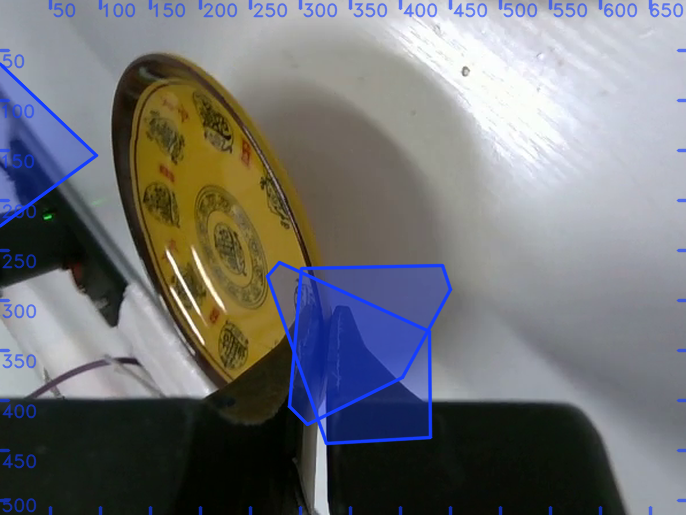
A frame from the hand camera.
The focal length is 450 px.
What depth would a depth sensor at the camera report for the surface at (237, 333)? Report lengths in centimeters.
21.3 cm.
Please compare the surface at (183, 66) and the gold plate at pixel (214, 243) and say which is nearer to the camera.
The surface at (183, 66).
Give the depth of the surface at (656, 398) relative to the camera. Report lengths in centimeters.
13.7 cm.
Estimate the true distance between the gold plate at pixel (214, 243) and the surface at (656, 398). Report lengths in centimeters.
17.6 cm.
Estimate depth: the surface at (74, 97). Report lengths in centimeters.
32.3 cm.
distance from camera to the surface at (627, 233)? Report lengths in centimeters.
12.6 cm.
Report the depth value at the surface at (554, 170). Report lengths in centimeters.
13.3 cm.
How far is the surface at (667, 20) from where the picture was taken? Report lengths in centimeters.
10.5 cm.
